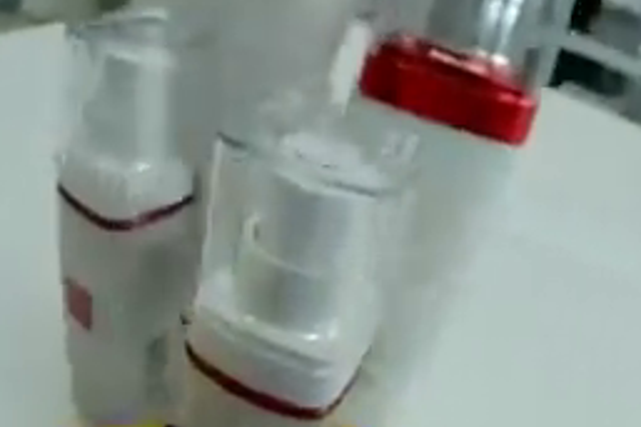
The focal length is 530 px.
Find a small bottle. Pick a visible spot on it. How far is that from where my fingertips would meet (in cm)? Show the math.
Where the fingertips would meet: pixel (298, 404), depth ≈ 12.8 cm
Small bottle: pixel (290, 278), depth ≈ 7.9 cm
Ahead = object depth − fingertip depth = 7.9 − 12.8 = -4.9 cm
Right of the fingertips ≈ -0.6 cm
Down from the fingertips ≈ -4.2 cm
Straight-line distance = √(ahead² + right² + down²) = √((-4.9)² + (-0.6)² + (-4.2)²) = 6.5 cm
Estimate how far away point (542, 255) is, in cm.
29.3
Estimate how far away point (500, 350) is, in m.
0.213
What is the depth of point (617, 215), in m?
0.368
